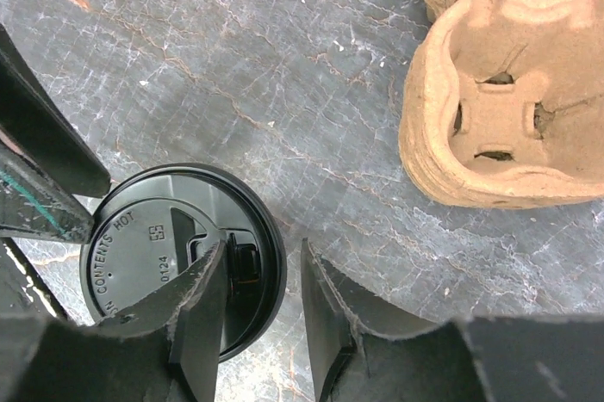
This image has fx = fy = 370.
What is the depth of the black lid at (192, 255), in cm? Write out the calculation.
Actual size ~ 8.2 cm
Edge pixels: (96, 223), (284, 286)
Size in the image = sqrt((284 - 96)**2 + (286 - 223)**2) = 198 px
Depth = focal length * actual size / size in the image = 370 * 8.2 / 198 = 15.3 cm
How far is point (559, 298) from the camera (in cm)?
24.2
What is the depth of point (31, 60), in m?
0.302
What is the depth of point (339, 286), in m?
0.098
